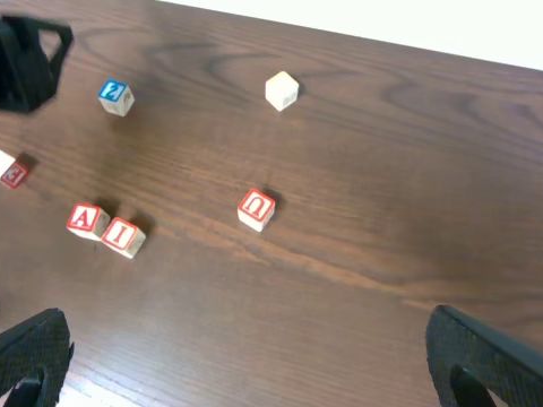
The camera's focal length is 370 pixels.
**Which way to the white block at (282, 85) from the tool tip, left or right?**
Right

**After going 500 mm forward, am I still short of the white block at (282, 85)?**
No

